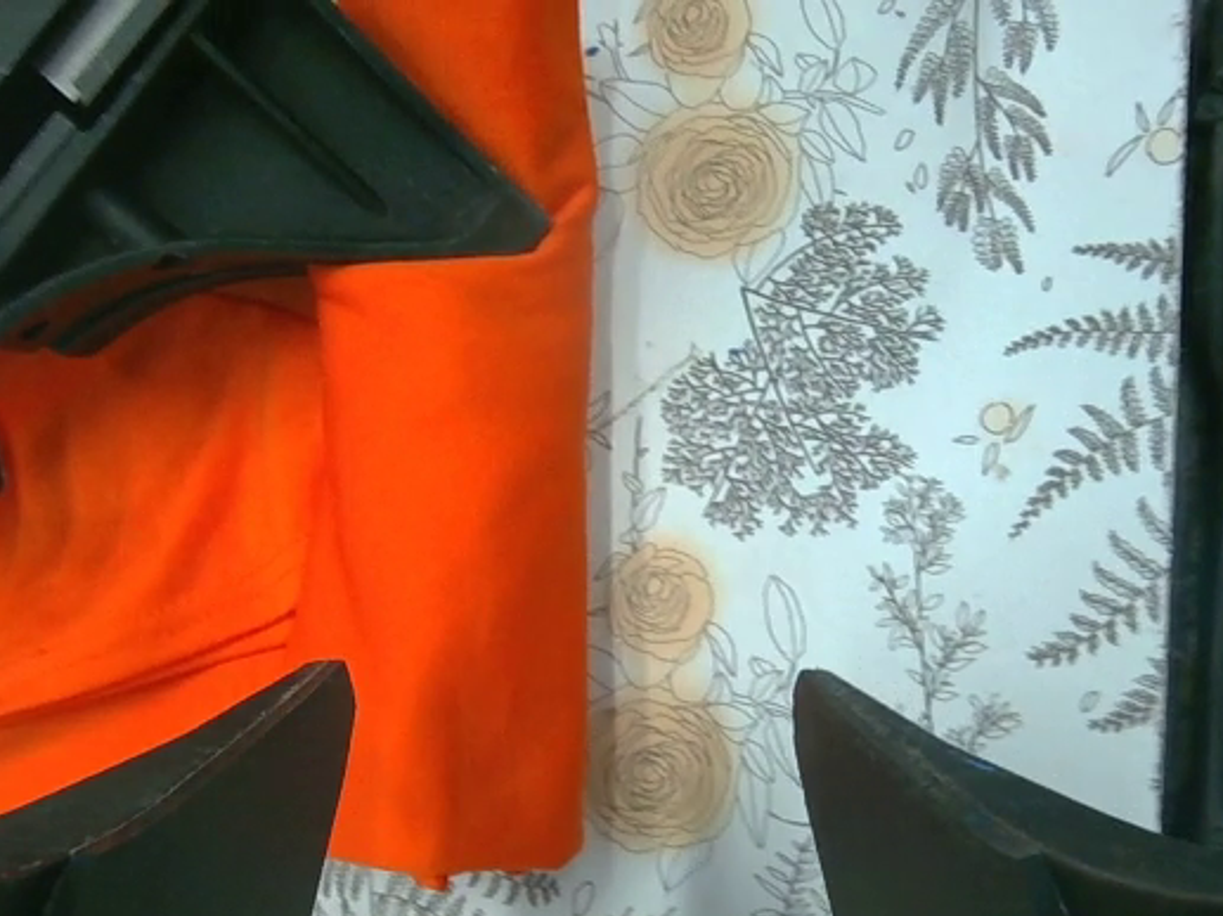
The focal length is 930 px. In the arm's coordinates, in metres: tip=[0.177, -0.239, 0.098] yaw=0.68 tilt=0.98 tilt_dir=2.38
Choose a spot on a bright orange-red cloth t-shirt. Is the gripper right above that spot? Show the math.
Bright orange-red cloth t-shirt: at (256, 491)
Going straight down, the gripper lands at: (631, 680)
Gap right in the picture ≈ -0.094 m
Gap up in the picture ≈ 0.046 m
Picture right, in the arm's axes = (cos(yaw), sin(yaw)) = (cos(0.68), sin(0.68)) = (0.778, 0.629)
Picture up, in the arm's axes = (-sin(yaw), cos(yaw)) = (-0.629, 0.778)
Move = gap right · picture right + gap up · picture up = -0.094 · (0.778, 0.629) + 0.046 · (-0.629, 0.778) = (-0.102, -0.023) m
New position = tip + move = (0.177, -0.239) + (-0.102, -0.023) = (0.075, -0.262) m
Length of the move = √((-0.102)² + (-0.023)²) = 0.105 m
Lined up (within 0.02 m)? 0.105 ≥ 0.02, so no
